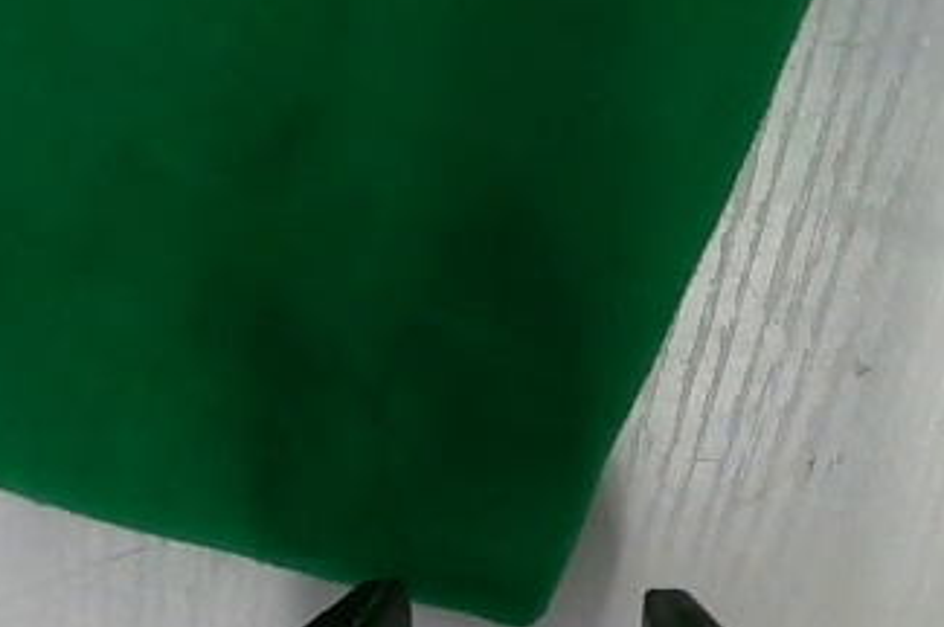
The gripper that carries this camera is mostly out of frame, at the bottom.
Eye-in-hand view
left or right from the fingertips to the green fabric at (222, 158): Left.
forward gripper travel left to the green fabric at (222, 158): 3.8cm.
